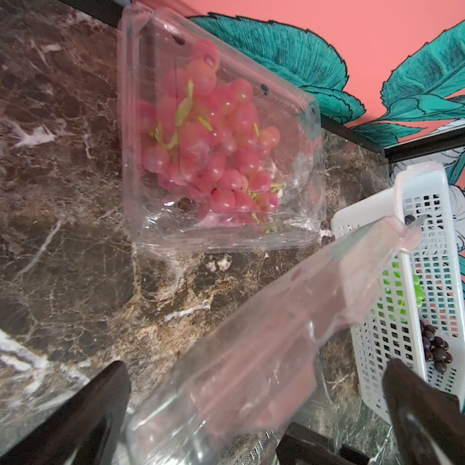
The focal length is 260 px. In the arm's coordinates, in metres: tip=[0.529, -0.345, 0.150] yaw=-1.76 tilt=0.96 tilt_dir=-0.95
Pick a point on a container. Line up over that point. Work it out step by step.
Container: pixel (240, 194)
Spot straight below the gripper: (128, 326)
Error right in the picture ≈ 0.061 m
Error up in the picture ≈ 0.090 m
Picture right, in the arm's axes = (cos(yaw), sin(yaw)) = (cos(-1.76), sin(-1.76)) = (-0.188, -0.982)
Picture up, in the arm's axes = (-sin(yaw), cos(yaw)) = (0.982, -0.188)
Move = error right × picture right + error up × picture up = 0.061 × (-0.188, -0.982) + 0.090 × (0.982, -0.188) = (0.077, -0.077) m
Target = tip + move = (0.529, -0.345) + (0.077, -0.077) = (0.606, -0.422) m
Distance to move = √(0.077² + (-0.077)²) = 0.109 m
Lined up already (within 0.02 m)? 0.109 ≥ 0.02, so no
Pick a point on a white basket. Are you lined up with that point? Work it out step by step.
White basket: pixel (388, 338)
Spot straight below the gripper: (128, 326)
Error right in the picture ≈ 0.288 m
Error up in the picture ≈ -0.043 m
Picture right, in the arm's axes = (cos(yaw), sin(yaw)) = (cos(-1.76), sin(-1.76)) = (-0.188, -0.982)
Picture up, in the arm's axes = (-sin(yaw), cos(yaw)) = (0.982, -0.188)
Move = error right × picture right + error up × picture up = 0.288 × (-0.188, -0.982) + (-0.043) × (0.982, -0.188) = (-0.096, -0.275) m
Target = tip + move = (0.529, -0.345) + (-0.096, -0.275) = (0.433, -0.620) m
Distance to move = √((-0.096)² + (-0.275)²) = 0.291 m
Lined up (within 0.02 m)? 0.291 ≥ 0.02, so no
